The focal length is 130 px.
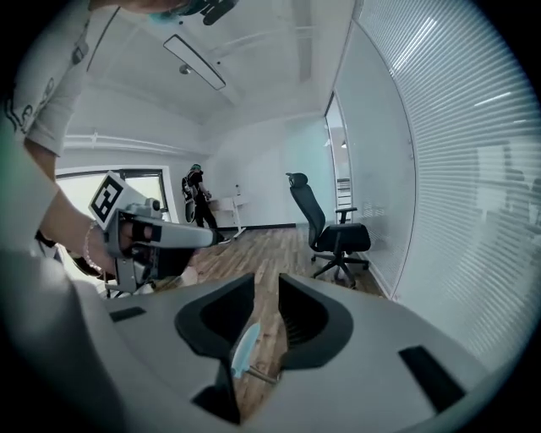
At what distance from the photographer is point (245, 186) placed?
2.819 metres

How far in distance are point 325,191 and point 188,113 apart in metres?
3.662

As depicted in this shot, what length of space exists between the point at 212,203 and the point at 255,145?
1550 millimetres

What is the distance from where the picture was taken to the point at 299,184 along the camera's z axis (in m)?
1.309

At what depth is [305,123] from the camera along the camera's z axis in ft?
7.269

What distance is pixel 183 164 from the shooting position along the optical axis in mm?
2531

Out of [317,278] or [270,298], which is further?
[317,278]

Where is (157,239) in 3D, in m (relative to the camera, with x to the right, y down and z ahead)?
(-0.131, 0.029, 0.119)

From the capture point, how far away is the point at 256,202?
285.3cm

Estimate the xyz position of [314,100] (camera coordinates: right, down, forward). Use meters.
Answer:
(0.927, -2.386, 2.047)

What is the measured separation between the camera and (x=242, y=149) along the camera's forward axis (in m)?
2.637

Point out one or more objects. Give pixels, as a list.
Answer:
- black office chair [335, 232]

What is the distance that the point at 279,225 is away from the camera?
287.0cm

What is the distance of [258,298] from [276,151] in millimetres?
2539

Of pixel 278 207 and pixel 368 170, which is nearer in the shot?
pixel 368 170

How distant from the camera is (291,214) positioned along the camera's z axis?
2.742m

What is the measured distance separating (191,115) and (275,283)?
12.820ft

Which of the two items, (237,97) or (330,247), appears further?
(237,97)
